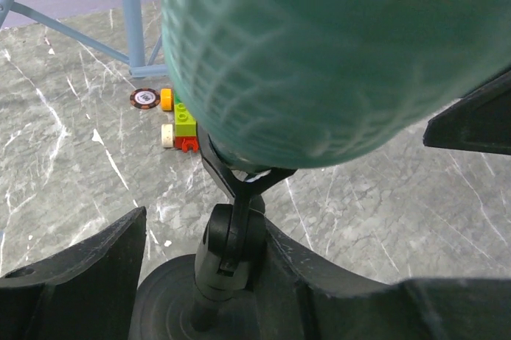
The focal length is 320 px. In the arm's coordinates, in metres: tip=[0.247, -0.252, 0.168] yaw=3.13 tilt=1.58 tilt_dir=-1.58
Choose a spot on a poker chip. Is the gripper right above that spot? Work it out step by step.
Poker chip: pixel (144, 96)
Going straight down, the gripper lands at: (183, 309)
Error right in the picture ≈ -0.068 m
Error up in the picture ≈ 0.272 m
Picture right, in the arm's axes = (cos(yaw), sin(yaw)) = (cos(3.13), sin(3.13)) = (-1.000, 0.012)
Picture up, in the arm's axes = (-sin(yaw), cos(yaw)) = (-0.012, -1.000)
Move = error right · picture right + error up · picture up = -0.068 · (-1.000, 0.012) + 0.272 · (-0.012, -1.000) = (0.065, -0.273) m
Target = tip + move = (0.247, -0.252) + (0.065, -0.273) = (0.312, -0.525) m
Length of the move = √(0.065² + (-0.273)²) = 0.281 m
Lined up (within 0.02 m)? 0.281 ≥ 0.02, so no
